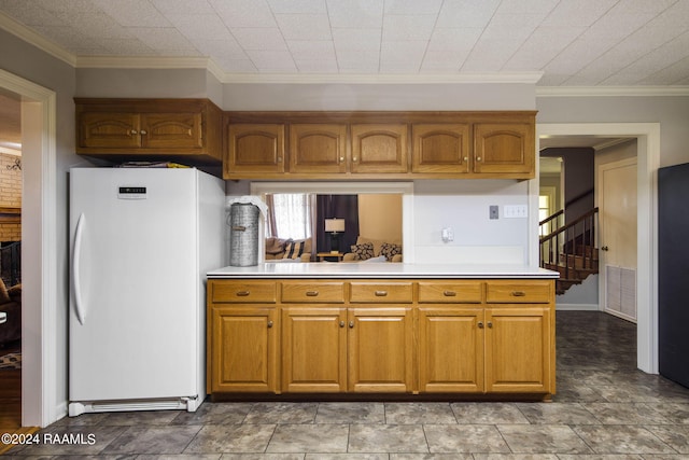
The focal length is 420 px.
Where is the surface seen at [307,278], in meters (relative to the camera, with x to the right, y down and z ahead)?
(-0.25, 0.33, 2.89)

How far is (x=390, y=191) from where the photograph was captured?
3465mm

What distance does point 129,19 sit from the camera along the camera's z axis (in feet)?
7.89

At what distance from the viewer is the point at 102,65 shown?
116 inches

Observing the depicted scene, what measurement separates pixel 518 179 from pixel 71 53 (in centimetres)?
337

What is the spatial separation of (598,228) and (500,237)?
3.68 m

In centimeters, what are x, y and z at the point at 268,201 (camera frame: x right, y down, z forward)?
(-109, -40, 607)

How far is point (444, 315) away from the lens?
2865 millimetres

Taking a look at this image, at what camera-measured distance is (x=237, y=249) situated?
3.32 meters

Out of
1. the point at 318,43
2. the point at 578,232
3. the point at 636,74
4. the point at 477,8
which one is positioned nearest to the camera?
the point at 477,8

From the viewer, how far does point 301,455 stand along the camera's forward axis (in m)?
2.25

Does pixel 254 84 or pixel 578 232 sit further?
pixel 578 232

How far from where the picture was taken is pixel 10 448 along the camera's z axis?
2352 mm

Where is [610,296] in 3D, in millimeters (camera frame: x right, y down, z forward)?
(3751, 940, 5957)

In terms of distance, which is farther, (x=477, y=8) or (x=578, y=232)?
(x=578, y=232)

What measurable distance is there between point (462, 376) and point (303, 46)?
243 centimetres

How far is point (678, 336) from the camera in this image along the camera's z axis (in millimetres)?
3236

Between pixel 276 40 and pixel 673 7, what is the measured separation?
2.22 metres

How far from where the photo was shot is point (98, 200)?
2.72 meters

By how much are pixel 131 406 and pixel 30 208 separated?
142 cm

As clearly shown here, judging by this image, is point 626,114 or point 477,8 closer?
point 477,8

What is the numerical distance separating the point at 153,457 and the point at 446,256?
2422 mm

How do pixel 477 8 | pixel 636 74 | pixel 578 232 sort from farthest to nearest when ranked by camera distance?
pixel 578 232 → pixel 636 74 → pixel 477 8
